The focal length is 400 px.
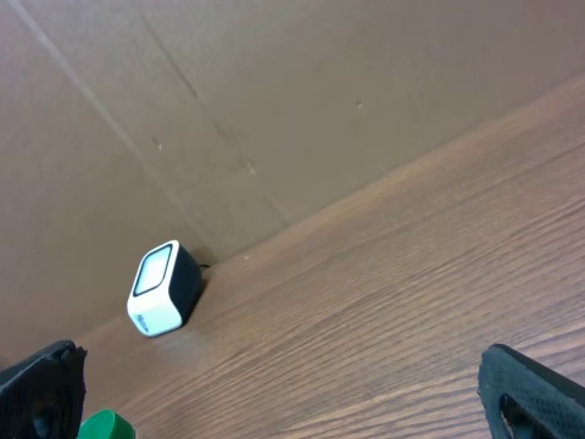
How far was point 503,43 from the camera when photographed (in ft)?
1.687

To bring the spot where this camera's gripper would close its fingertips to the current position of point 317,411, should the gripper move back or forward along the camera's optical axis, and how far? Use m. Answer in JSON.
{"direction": "forward", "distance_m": 0.227}

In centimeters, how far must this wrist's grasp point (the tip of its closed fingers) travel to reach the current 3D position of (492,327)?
25.3

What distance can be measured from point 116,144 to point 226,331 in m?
0.349

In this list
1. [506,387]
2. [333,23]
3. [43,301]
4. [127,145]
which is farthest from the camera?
[43,301]

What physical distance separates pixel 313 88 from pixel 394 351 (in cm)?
38.1

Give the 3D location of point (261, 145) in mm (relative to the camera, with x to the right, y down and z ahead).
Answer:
(-48, -113, 609)

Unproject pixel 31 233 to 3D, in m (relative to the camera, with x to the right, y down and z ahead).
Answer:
(-0.488, 0.026, 0.731)

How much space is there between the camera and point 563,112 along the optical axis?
0.472m

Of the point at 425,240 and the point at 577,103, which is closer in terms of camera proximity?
the point at 425,240

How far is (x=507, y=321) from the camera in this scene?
0.955ft

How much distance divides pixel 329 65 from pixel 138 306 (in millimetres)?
445

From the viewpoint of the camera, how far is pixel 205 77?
56.7 cm

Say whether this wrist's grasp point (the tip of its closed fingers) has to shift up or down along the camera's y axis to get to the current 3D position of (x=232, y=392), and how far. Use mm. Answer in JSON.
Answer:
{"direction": "down", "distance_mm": 141}

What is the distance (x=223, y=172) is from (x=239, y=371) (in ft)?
1.060

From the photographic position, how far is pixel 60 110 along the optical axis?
609 millimetres

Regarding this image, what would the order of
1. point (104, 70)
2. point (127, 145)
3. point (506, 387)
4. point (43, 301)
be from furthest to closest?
point (43, 301)
point (127, 145)
point (104, 70)
point (506, 387)

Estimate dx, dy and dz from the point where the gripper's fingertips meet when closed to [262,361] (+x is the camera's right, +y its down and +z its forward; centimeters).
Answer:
(-3.1, 11.4, 31.9)

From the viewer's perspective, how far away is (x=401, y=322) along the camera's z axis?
34.9 cm

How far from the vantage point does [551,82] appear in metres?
0.532

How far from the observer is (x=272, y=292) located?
518mm

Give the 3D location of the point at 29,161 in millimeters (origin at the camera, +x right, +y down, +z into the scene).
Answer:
(-441, -97, 657)

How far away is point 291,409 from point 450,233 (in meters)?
0.232

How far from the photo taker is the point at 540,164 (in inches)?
16.49

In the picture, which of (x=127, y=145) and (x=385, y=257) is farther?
(x=127, y=145)

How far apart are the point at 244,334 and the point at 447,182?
1.029 ft
